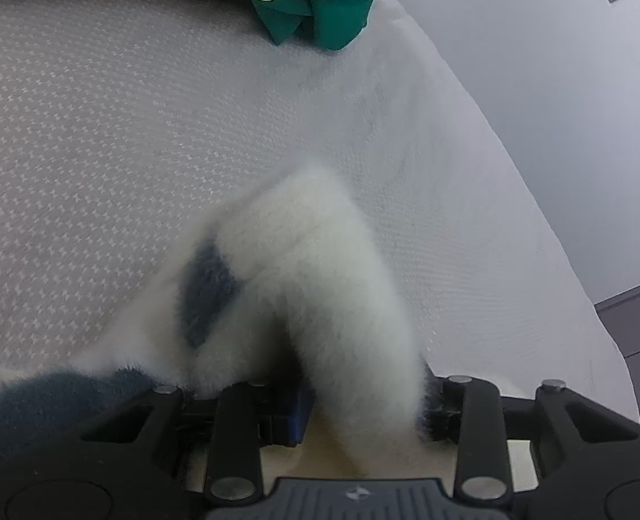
Now find how far the surface at column 127, row 466 is from the surface at column 243, row 425. Answer in cm. Don't use digits.
Answer:
Three centimetres.
does the surface at column 590, row 270 sit closer to the lens than the surface at column 626, row 46 does
Reply YES or NO.
Answer:
NO.
Is the surface at column 477, row 28 nearer the camera than the surface at column 127, row 466, or is it the reverse?
Answer:
The surface at column 127, row 466.
If I'm looking through this camera, how far away is the surface at column 569, row 459, in cm? Don't use digits.
Answer:
Six centimetres.
From the camera, how far is the surface at column 243, row 425, in cm? Don't use digits.
Answer:
Eight centimetres.
Let me know whether the surface at column 636, row 16 is farther from the camera than 170 centimetres. Reply YES or NO.
Answer:
NO.
The surface at column 626, row 46 and the surface at column 477, row 28: distance, in cm? Don't use digits.
Answer:
Fifty-three centimetres.
